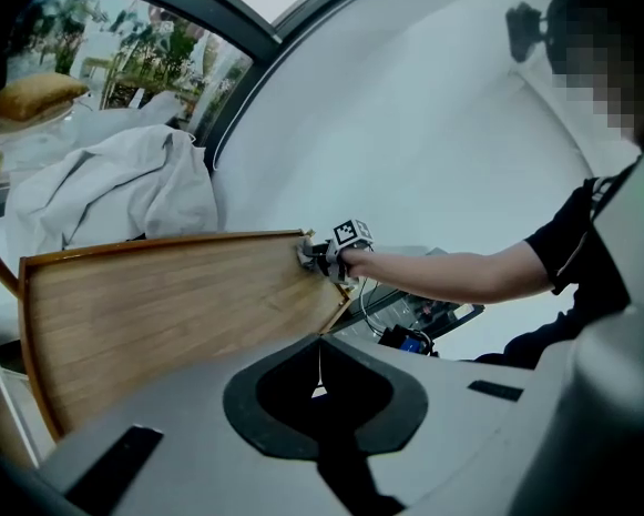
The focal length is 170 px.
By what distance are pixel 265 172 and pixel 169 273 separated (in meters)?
0.34

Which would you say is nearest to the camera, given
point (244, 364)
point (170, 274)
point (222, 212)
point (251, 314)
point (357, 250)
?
point (244, 364)

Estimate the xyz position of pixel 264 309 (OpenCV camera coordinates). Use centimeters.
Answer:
(-11.3, 10.2, 31.4)

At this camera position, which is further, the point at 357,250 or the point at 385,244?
the point at 385,244

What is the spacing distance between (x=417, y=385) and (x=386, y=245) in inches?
50.36

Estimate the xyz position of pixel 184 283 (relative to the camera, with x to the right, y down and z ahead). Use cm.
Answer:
(-22.0, 4.3, 22.1)

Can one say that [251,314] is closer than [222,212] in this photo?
Yes

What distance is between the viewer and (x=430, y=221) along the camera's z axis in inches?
42.31

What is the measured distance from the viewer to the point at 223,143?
17.69 inches

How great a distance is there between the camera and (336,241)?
0.40m

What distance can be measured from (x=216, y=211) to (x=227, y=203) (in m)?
0.12

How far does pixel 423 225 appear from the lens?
1100 millimetres

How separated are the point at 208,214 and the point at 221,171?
8.57 inches

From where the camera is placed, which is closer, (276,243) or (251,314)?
(251,314)

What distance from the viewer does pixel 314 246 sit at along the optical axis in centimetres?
46.7

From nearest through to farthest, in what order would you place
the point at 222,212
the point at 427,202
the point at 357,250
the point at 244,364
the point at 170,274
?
the point at 244,364 → the point at 170,274 → the point at 357,250 → the point at 222,212 → the point at 427,202

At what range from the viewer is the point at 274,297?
1.139ft

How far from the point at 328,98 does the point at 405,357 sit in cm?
48.6

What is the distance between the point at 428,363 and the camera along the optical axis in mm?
64

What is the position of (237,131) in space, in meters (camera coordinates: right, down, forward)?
(-0.267, -0.406, 0.421)

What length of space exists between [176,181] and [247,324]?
358mm

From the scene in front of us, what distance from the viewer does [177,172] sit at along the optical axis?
284 mm

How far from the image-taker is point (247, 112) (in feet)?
1.28
